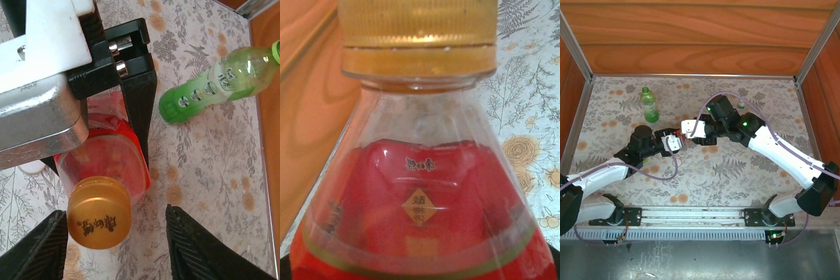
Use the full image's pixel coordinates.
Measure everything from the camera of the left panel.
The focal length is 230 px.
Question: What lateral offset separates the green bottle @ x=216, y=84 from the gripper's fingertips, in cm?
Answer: Looks like 14.0 centimetres right.

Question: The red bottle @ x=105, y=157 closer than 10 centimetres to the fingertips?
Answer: Yes

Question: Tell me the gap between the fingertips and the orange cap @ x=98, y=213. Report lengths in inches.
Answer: I'd put it at 0.3 inches.

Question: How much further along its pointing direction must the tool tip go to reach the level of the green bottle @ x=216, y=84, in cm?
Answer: About 24.1 centimetres, forward only.

